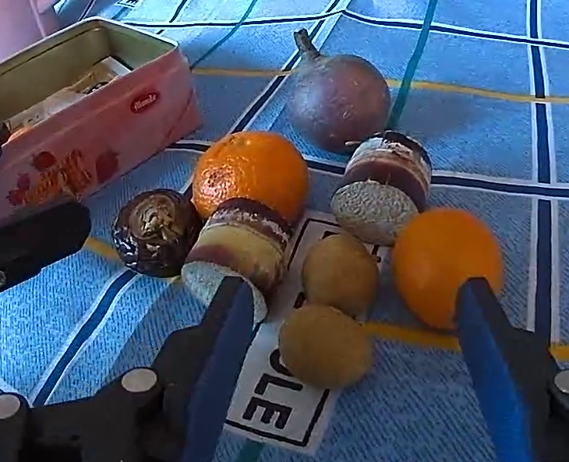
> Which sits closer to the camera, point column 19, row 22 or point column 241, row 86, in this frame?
Point column 241, row 86 is nearer.
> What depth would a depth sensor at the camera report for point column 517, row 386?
Roughly 7.4 centimeters.
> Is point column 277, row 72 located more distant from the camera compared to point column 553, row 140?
yes
